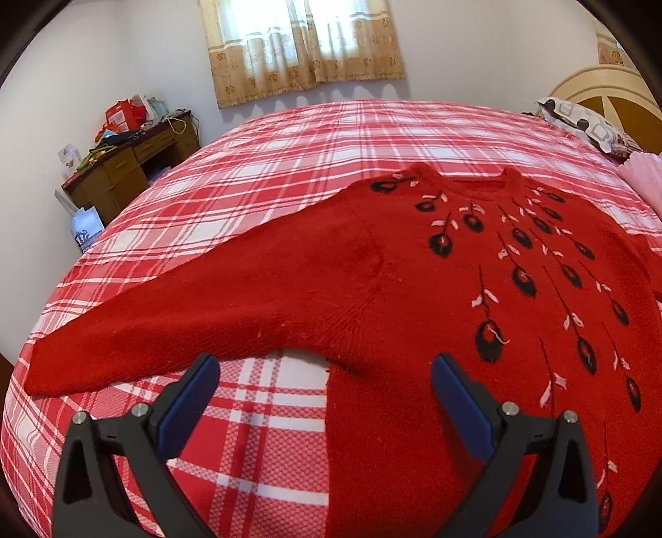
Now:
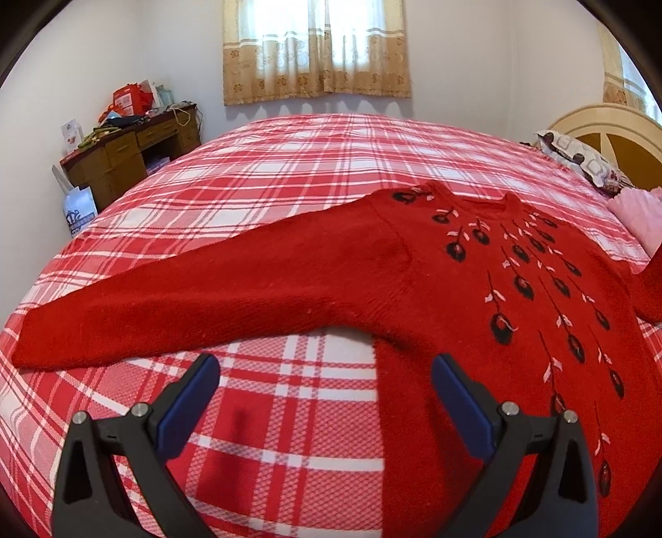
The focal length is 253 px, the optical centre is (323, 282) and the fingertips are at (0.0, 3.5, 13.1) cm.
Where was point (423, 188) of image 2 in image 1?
[405, 173]
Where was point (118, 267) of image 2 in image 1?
[108, 293]
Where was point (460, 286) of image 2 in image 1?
[442, 289]
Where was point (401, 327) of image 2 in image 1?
[357, 349]
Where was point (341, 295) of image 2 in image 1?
[298, 312]
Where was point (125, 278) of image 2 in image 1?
[113, 303]
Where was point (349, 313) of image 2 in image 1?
[300, 334]
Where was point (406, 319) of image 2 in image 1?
[366, 338]
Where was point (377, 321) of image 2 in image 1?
[328, 344]
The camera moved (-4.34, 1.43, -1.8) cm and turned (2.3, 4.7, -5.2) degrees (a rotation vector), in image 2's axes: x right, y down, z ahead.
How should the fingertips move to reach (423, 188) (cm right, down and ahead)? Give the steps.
Same point in image 1: (405, 173)
Lens distortion: significant, but it mostly cancels in the depth
With the camera's turn undone = (405, 173) rotated by (-2.3, -4.7, 5.2) degrees = (390, 194)
Parallax in x = 390 - 423 = -33 px
Pixels from centre = 390 - 323 = 67 px
Depth = (focal length * move right - pixels from centre * move ahead) / parallax = (253 * (-4.34) - 67 * (-1.8)) / (-33) = (-1098.02 - (-120.6)) / (-33) = -977.42 / (-33) = 29.6 cm
Right of the camera: about 13.1 cm
Down from the camera: about -12.4 cm
Offset = (right, down, depth) - fingertips = (13.1, -12.4, 29.6) - (0.0, 3.5, 13.1) = (13.1, -15.9, 16.5) cm
Between the fingers? no
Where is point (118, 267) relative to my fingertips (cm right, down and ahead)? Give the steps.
Same point in image 1: (108, 293)
Lens distortion: too large to triangulate
Estimated depth: about 21.9 cm
Right of the camera: about -23.4 cm
Down from the camera: about -1.7 cm
Offset = (right, down, depth) - fingertips = (-23.4, -1.7, 21.9) - (0.0, 3.5, 13.1) = (-23.4, -5.2, 8.8) cm
Between the fingers? no
